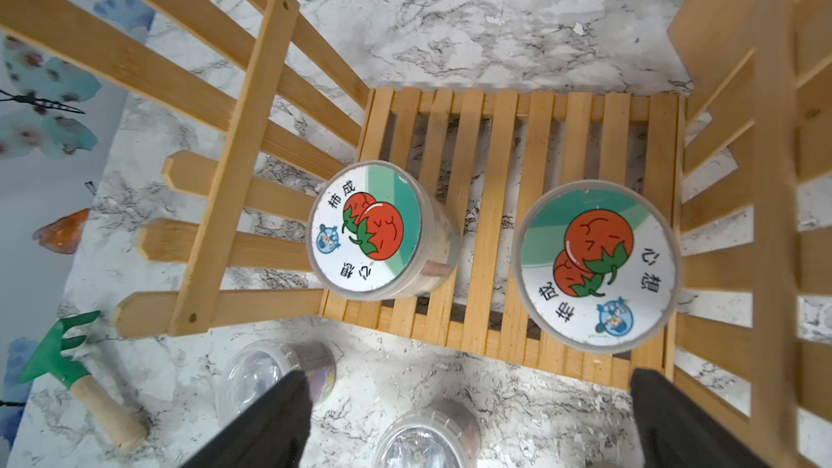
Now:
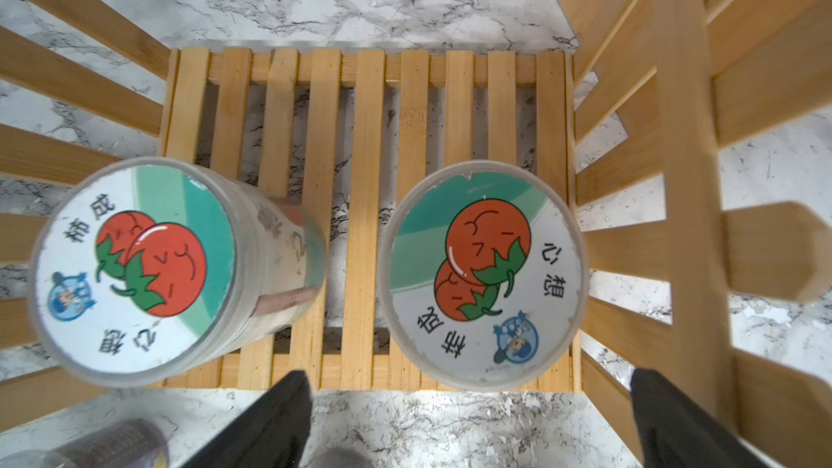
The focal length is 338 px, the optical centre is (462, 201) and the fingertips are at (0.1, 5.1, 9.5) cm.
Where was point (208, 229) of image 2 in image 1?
[406, 209]
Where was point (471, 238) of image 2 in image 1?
[584, 237]
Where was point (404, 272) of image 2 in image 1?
[532, 254]
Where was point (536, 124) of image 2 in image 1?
[646, 156]
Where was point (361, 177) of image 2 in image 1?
[491, 188]
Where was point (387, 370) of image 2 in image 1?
[497, 343]
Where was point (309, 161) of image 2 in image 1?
[454, 173]
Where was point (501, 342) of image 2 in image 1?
[602, 318]
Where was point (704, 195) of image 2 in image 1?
[784, 219]
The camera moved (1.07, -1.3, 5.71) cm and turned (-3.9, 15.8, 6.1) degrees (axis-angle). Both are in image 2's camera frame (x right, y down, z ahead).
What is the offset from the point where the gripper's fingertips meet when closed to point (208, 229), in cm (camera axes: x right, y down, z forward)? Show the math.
In image 1: (406, 209)
Lens distortion: small
With the camera's turn undone = (406, 209) rotated by (3.9, -15.8, -6.1) degrees = (303, 197)
Parallax in x = 303 - 208 = 95 px
Pixels from centre = 303 - 462 = -159 px
Depth = (focal length * move right - pixels from centre * move ahead) / parallax = (338 * 1.07 - (-159) * 5.71) / 95 = (361.66 - (-907.89)) / 95 = 1269.55 / 95 = 13.4 cm
Right of the camera = (x - centre x) * depth / focal length = (208 - 462) * 13.4 / 338 = -10.1 cm
Down from the camera = (y - centre y) * depth / focal length = (229 - 201) * 13.4 / 338 = 1.1 cm
From the fingertips = (right, down, depth) - fingertips = (-10.1, 1.1, 13.4) - (0.1, 5.1, 9.5) = (-10.2, -4.0, 3.9) cm
If I closed now, would that point be between the fingertips? no
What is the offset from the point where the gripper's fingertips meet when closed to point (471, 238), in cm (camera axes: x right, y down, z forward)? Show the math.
In image 1: (584, 237)
Lens distortion: small
With the camera's turn undone = (584, 237) rotated by (3.9, -15.8, -6.1) degrees = (487, 205)
Parallax in y = 205 - 238 = -33 px
Pixels from centre = 205 - 201 = 4 px
Depth = (focal length * move down - pixels from centre * move ahead) / parallax = (338 * (-1.3) - 4 * 5.71) / (-33) = (-439.4 - 22.84) / (-33) = -462.24 / (-33) = 14.0 cm
Right of the camera = (x - centre x) * depth / focal length = (471 - 462) * 14.0 / 338 = 0.4 cm
Down from the camera = (y - centre y) * depth / focal length = (238 - 201) * 14.0 / 338 = 1.5 cm
From the fingertips = (right, down, depth) - fingertips = (0.4, 1.5, 14.0) - (0.1, 5.1, 9.5) = (0.3, -3.6, 4.5) cm
If I closed now, would that point be between the fingertips? no
